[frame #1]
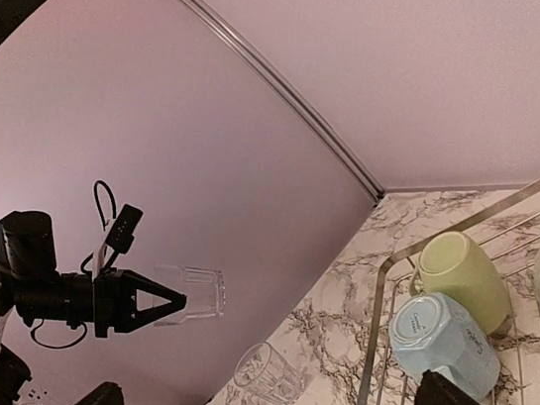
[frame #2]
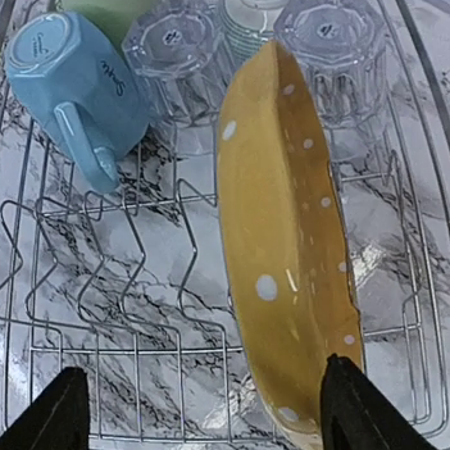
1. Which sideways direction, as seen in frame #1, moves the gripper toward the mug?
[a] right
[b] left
a
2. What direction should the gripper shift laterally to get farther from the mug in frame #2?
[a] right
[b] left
a
